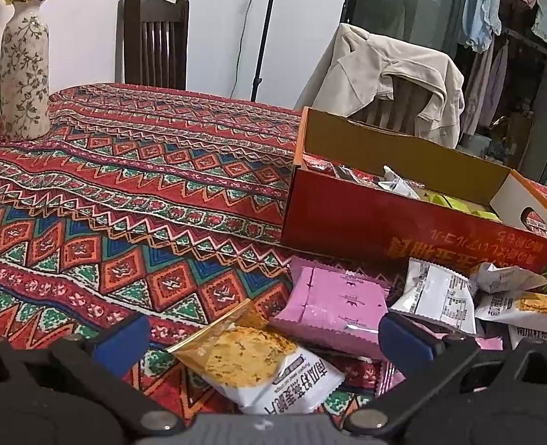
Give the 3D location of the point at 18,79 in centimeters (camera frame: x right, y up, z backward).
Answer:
(-31.9, 18.3, -34.2)

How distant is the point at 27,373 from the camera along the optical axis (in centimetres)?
6.6

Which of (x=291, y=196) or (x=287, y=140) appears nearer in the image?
(x=291, y=196)

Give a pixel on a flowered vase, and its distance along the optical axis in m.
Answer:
(24, 76), 0.345 m

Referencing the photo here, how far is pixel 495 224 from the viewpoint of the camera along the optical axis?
0.255 m

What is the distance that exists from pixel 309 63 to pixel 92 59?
1351 millimetres

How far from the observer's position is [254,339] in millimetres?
176

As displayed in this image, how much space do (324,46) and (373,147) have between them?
1.547m

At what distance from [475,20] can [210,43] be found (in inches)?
76.26

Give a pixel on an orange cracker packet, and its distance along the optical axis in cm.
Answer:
(254,359), 16.7 cm

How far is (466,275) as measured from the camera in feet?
0.933

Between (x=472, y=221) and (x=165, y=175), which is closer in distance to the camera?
(x=472, y=221)

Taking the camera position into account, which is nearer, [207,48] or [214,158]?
[214,158]

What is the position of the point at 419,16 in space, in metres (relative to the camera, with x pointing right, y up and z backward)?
(0.866, 1.210, -1.737)

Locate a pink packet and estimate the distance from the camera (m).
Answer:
(335, 306), 0.204 m

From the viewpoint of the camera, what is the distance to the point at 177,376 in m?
0.173

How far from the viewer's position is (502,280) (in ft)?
0.749

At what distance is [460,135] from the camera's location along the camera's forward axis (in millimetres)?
3181

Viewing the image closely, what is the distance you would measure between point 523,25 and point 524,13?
20.7cm

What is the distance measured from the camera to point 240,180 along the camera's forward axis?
1.264 feet
